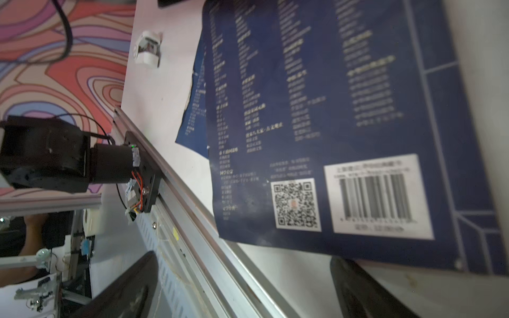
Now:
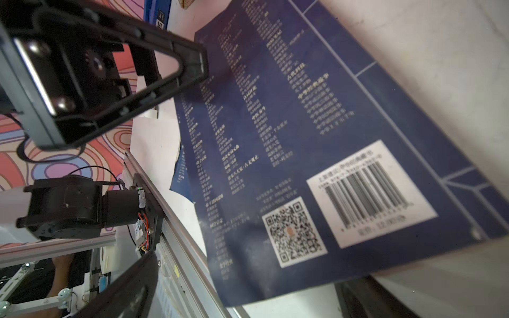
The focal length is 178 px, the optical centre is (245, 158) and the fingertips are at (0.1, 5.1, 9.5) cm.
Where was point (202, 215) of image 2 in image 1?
[215, 160]
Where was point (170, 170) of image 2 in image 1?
[174, 122]
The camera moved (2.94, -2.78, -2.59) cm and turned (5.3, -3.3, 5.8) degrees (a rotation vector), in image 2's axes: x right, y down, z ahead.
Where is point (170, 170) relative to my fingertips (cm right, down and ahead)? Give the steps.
Match in image 1: (174, 122)
Lens distortion: small, but non-square pixels can throw off triangulation
Estimated depth ≈ 28.5 cm
Right of the camera ≈ -12.1 cm
Down from the camera ≈ 1.7 cm
From the fingertips = (right, down, depth) − fingertips = (-12.1, 1.7, 28.5) − (0.1, 5.1, 9.5) = (-12.2, -3.4, 19.0) cm
Would closing now pinch that exact spot? no
